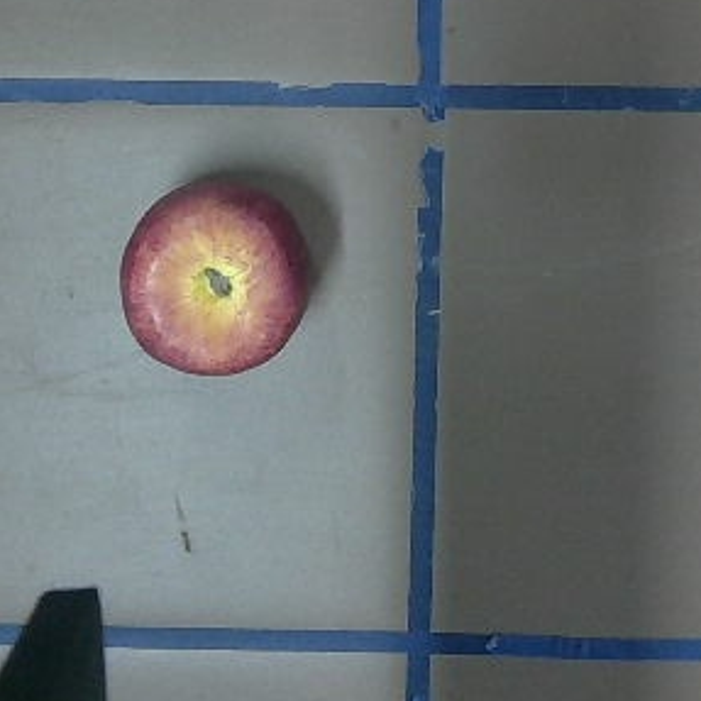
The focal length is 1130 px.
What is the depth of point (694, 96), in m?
0.47
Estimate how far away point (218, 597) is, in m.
0.50
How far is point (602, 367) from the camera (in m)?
0.48
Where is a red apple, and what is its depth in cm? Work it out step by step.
Position in the image: (213, 272)
Edges: (214, 181), (214, 374)
Size in pixels = 374 - 181 = 193 px
True size ~ 7.4 cm
Depth = focal length * true size / size in pixels = 1130 * 7.4 / 193 = 43.3 cm
